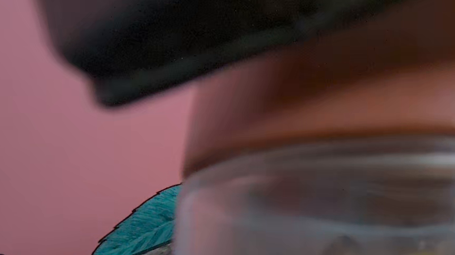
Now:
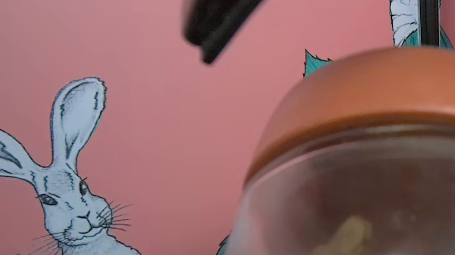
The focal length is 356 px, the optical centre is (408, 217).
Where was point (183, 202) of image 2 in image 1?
[54, 189]
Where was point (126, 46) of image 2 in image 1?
out of view
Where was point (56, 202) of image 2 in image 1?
out of view
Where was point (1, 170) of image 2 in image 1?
out of view
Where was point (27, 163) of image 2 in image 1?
out of view
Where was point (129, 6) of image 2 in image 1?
out of view
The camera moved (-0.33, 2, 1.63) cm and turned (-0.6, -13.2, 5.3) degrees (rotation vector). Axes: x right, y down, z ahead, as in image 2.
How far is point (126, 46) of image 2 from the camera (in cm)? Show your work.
In image 1: out of view, so can't triangulate
Depth by eye ~ 45.2 cm
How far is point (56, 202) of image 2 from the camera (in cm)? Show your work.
In image 1: out of view, so can't triangulate
Depth by eye ~ 43.7 cm
